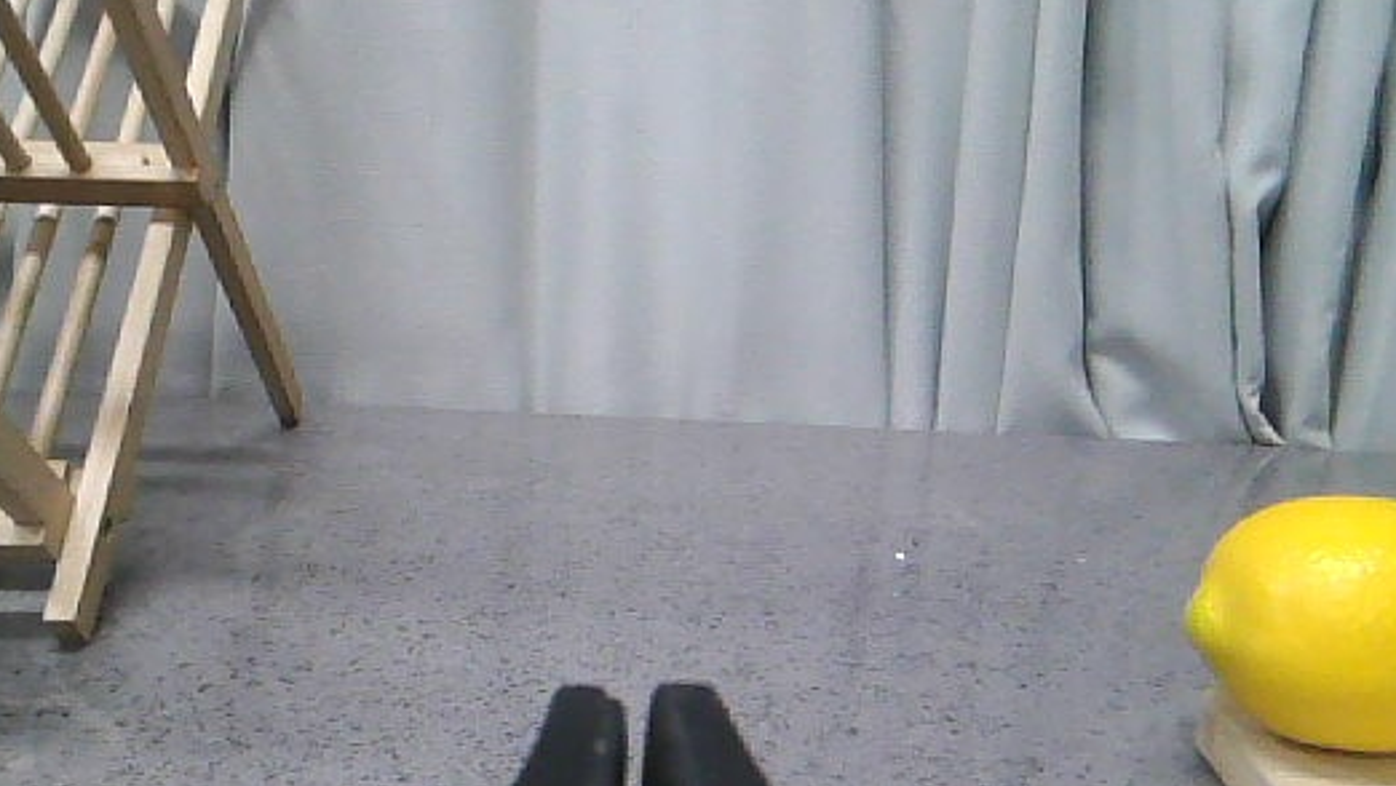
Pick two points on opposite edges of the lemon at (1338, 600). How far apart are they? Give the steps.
Physical size ≈ 6.3 cm
Opposite edges: (1338, 498), (1338, 747)
Apparent size = 747 - 498 = 249 px
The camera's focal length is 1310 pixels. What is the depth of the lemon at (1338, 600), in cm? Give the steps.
Depth = focal length * physical size / apparent size = 1310 * 6.3 / 249 = 33.1 cm
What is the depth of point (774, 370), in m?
0.72
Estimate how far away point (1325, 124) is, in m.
0.66
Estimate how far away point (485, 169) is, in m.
0.71
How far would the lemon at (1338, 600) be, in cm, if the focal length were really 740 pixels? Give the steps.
Depth = focal length * physical size / apparent size = 740 * 6.3 / 249 = 18.7 cm
